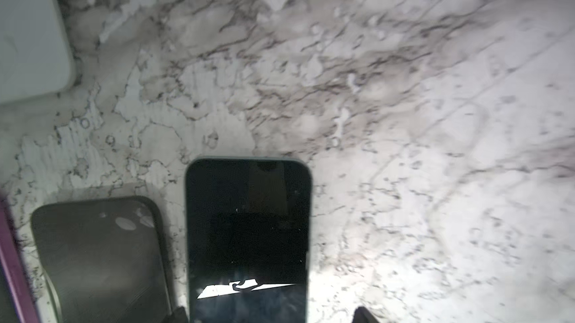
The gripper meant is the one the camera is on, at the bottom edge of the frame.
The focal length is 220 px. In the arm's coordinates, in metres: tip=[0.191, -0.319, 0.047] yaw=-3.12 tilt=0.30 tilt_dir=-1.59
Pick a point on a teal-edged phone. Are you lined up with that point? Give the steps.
Teal-edged phone: at (248, 230)
Going straight down, the gripper lands at: (266, 276)
Error right in the image ~ -0.009 m
Error up in the image ~ 0.026 m
Image right, in the arm's axes = (cos(yaw), sin(yaw)) = (cos(-3.12), sin(-3.12)) = (-1.000, -0.022)
Image up, in the arm's axes = (-sin(yaw), cos(yaw)) = (0.022, -1.000)
Move = error right * image right + error up * image up = -0.009 * (-1.000, -0.022) + 0.026 * (0.022, -1.000) = (0.010, -0.026) m
Target = tip + move = (0.191, -0.319) + (0.010, -0.026) = (0.201, -0.345) m
Length of the move = sqrt(0.010**2 + (-0.026)**2) = 0.028 m
Lined up (within 0.02 m)? 0.028 >= 0.02, so no
